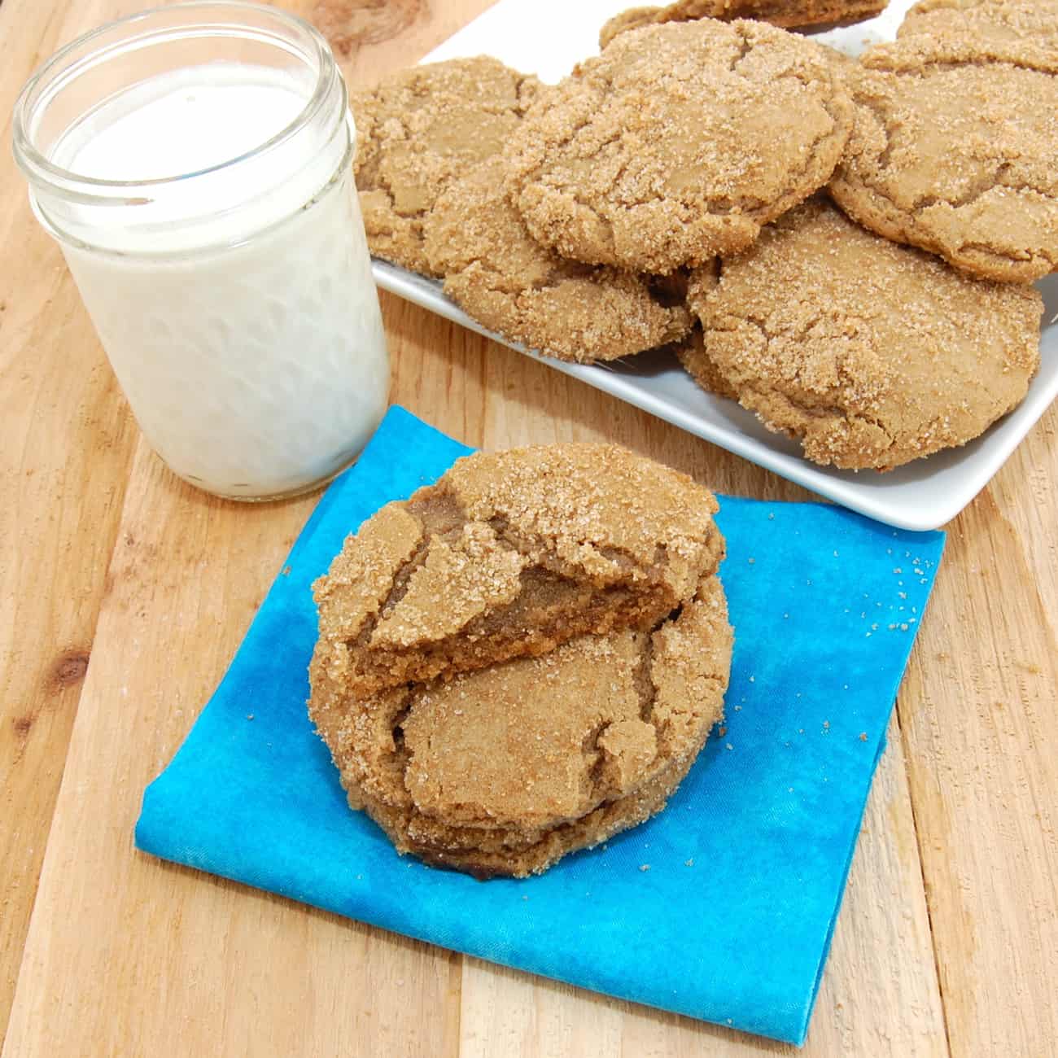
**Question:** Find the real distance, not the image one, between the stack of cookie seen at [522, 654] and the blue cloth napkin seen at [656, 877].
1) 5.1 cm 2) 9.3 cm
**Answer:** 1) 5.1 cm

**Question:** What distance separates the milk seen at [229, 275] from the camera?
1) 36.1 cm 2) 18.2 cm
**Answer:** 1) 36.1 cm

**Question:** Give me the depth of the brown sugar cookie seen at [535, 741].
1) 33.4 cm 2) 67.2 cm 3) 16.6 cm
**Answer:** 1) 33.4 cm

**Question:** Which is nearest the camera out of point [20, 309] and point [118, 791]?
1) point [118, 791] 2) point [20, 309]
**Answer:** 1) point [118, 791]

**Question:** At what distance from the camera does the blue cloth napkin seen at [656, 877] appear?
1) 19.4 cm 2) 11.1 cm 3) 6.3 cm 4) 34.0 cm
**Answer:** 4) 34.0 cm

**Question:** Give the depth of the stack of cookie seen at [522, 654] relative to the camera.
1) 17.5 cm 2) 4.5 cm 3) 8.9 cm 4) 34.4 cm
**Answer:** 4) 34.4 cm

